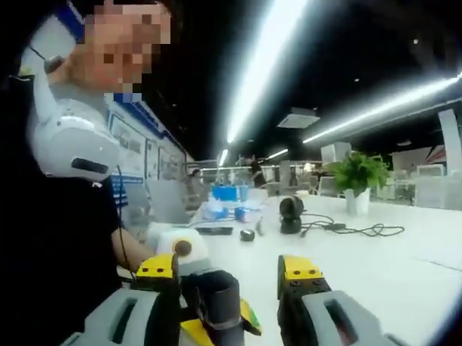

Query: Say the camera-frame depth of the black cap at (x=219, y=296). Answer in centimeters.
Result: ~9 centimetres.
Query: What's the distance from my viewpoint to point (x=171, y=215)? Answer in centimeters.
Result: ~125 centimetres.
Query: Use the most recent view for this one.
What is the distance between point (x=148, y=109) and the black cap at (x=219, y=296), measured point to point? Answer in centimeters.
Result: ~305 centimetres.
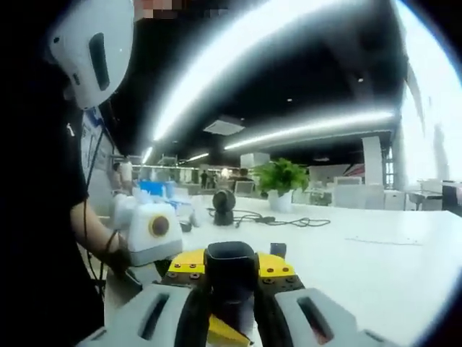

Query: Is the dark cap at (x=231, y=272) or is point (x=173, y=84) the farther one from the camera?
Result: Point (x=173, y=84).
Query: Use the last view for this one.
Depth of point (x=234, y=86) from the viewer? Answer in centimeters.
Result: ~244 centimetres.
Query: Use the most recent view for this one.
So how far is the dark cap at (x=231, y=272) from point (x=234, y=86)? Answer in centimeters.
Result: ~293 centimetres.
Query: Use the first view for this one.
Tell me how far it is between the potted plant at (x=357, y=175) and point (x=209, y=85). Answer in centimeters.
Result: ~270 centimetres.
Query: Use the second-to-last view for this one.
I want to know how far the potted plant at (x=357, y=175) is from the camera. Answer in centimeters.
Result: ~58 centimetres.
